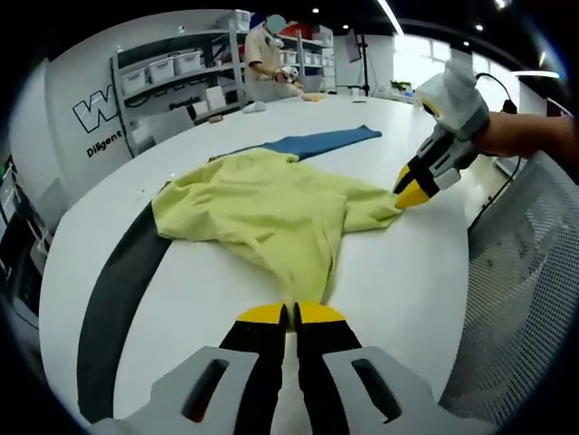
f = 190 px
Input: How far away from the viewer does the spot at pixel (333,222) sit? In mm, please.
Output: around 191 mm
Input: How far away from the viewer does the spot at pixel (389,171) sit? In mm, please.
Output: around 306 mm
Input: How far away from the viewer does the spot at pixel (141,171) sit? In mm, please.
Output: around 478 mm
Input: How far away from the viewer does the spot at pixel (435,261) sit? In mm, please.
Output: around 160 mm
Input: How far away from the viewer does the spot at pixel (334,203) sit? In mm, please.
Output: around 208 mm
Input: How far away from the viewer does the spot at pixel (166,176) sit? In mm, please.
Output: around 396 mm
